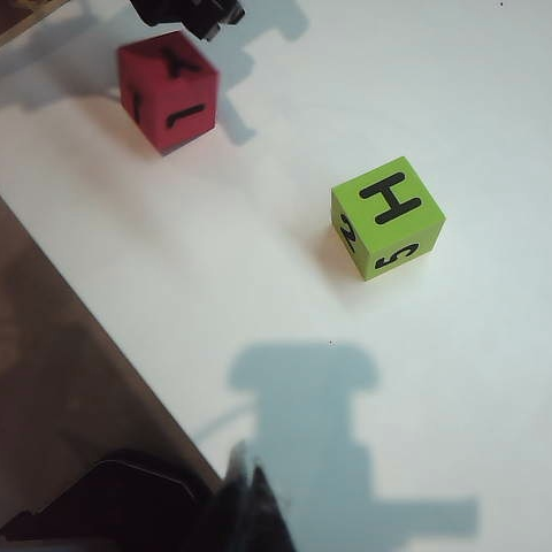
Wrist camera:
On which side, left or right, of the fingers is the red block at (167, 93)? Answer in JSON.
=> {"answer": "left"}
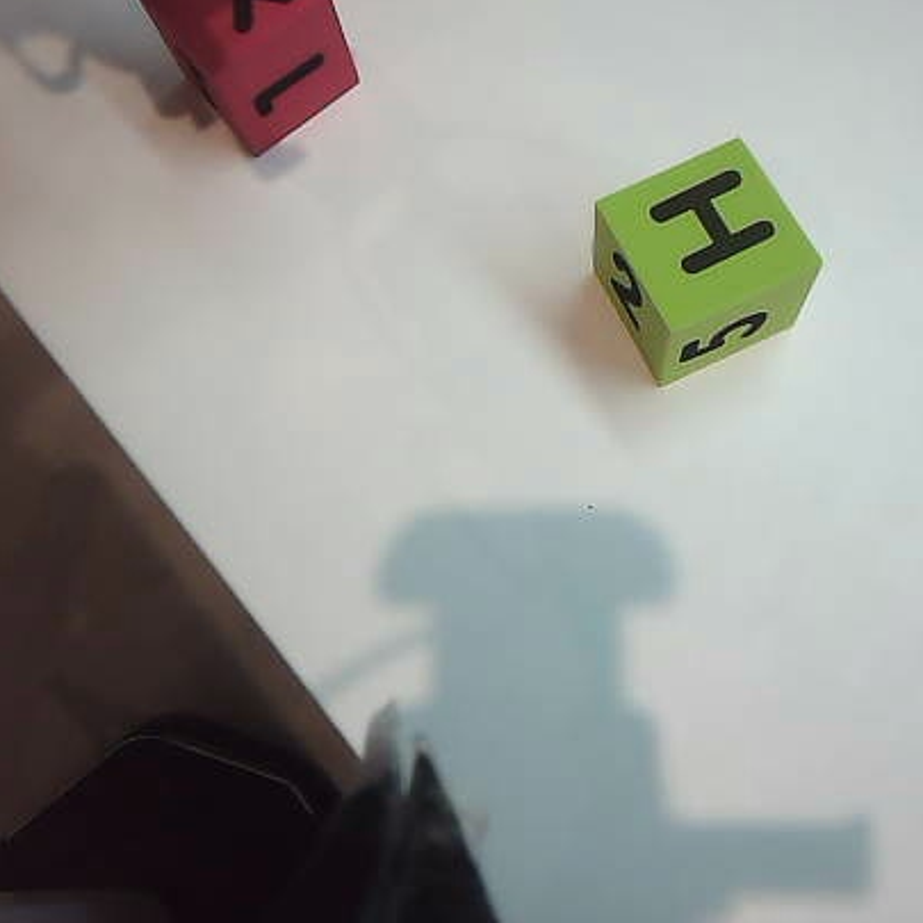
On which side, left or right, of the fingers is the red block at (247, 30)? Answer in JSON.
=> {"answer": "left"}
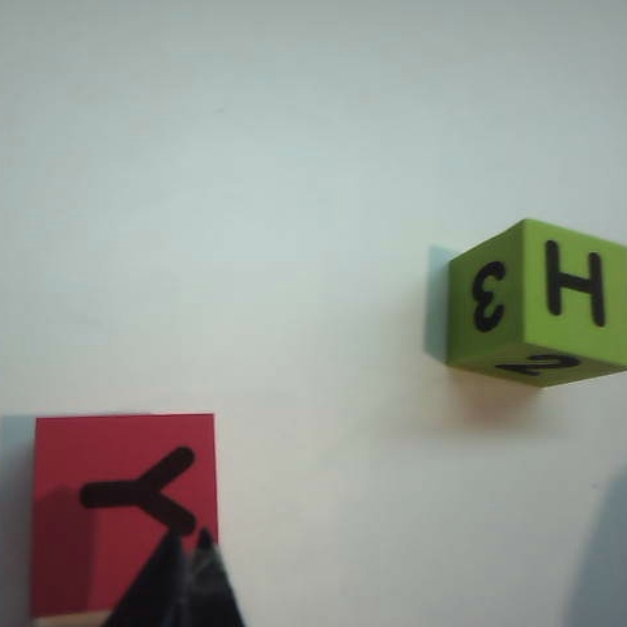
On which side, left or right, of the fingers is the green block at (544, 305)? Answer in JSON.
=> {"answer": "right"}
